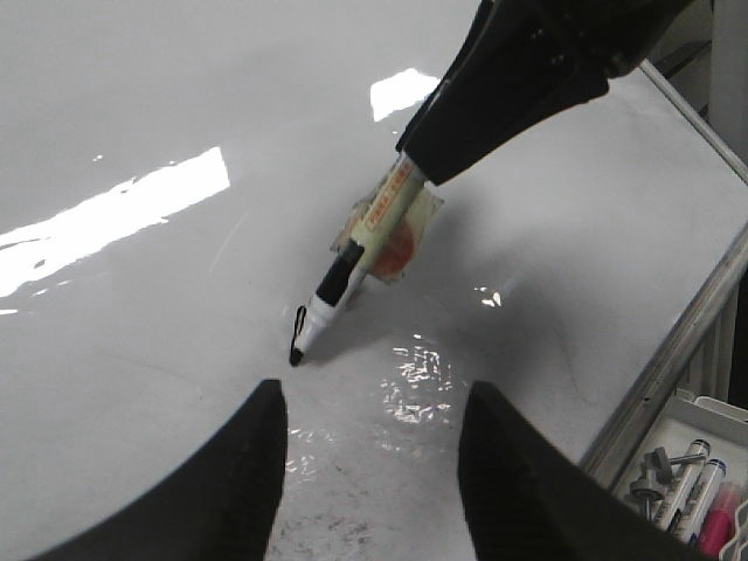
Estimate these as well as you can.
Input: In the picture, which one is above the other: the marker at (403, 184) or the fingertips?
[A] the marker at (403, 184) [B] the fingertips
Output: A
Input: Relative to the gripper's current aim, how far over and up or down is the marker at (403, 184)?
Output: 1.4 centimetres right, 1.9 centimetres up
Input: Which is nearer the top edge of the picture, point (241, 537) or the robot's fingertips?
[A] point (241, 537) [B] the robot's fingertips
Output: B
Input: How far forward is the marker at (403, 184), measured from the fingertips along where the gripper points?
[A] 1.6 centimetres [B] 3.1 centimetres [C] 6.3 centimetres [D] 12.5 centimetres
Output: D
